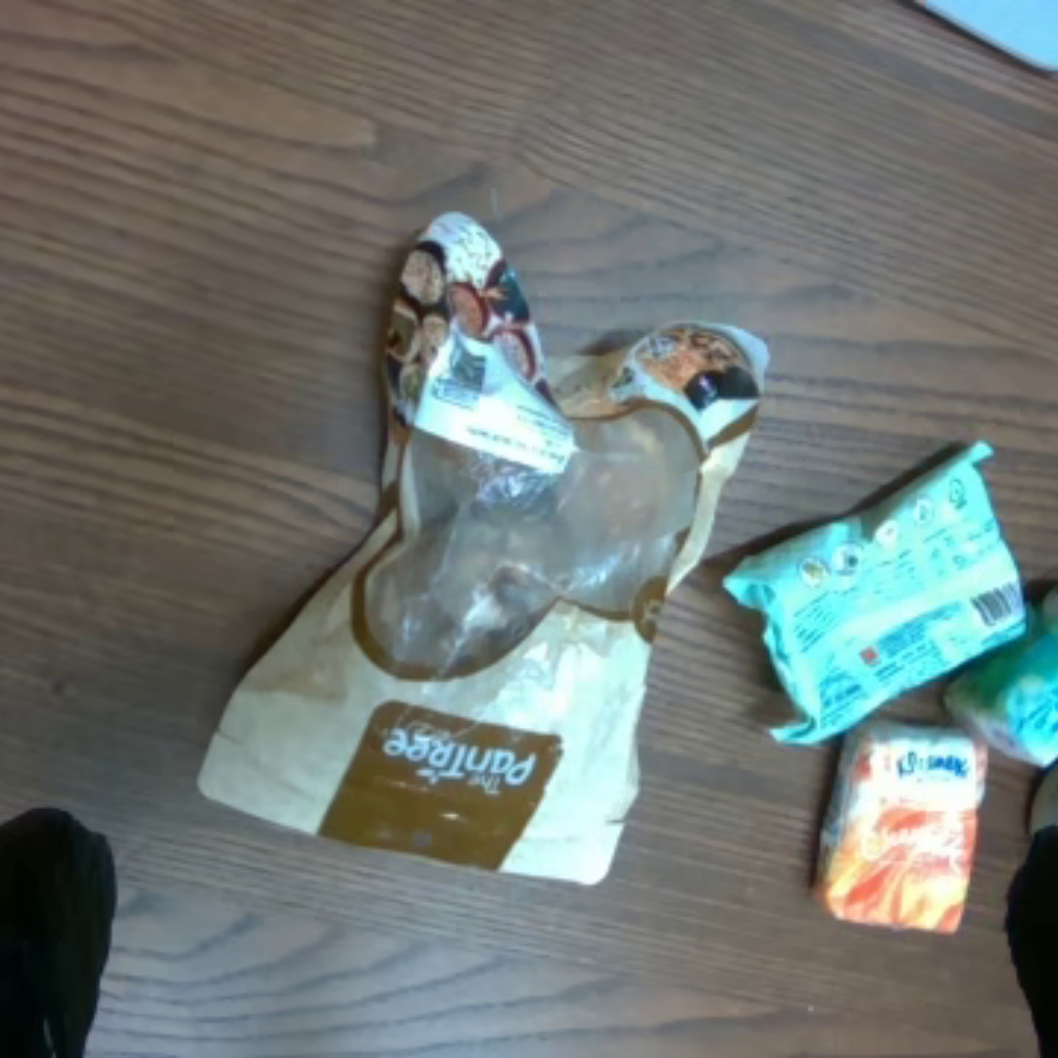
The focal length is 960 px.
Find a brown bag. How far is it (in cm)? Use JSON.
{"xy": [436, 706], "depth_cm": 31.3}
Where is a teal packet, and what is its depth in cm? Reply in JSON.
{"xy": [886, 589], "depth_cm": 35.2}
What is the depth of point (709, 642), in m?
0.37
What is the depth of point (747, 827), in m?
0.38
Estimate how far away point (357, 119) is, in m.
0.33
